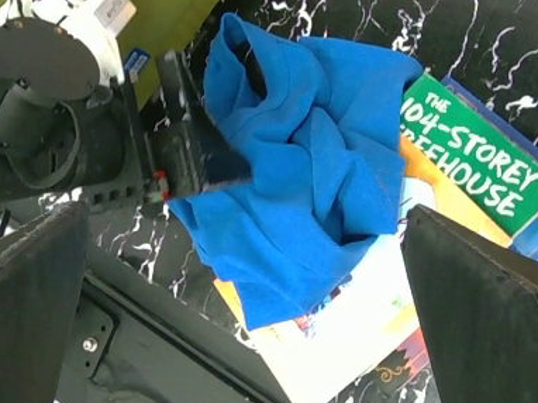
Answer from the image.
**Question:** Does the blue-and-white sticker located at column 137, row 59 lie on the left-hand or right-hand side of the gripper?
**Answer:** Left

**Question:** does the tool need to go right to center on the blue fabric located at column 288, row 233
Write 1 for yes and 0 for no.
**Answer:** 1

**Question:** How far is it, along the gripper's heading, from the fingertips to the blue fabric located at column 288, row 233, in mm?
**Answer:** ~124 mm

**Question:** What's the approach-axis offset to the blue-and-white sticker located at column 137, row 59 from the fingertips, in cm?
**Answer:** ~30.3 cm

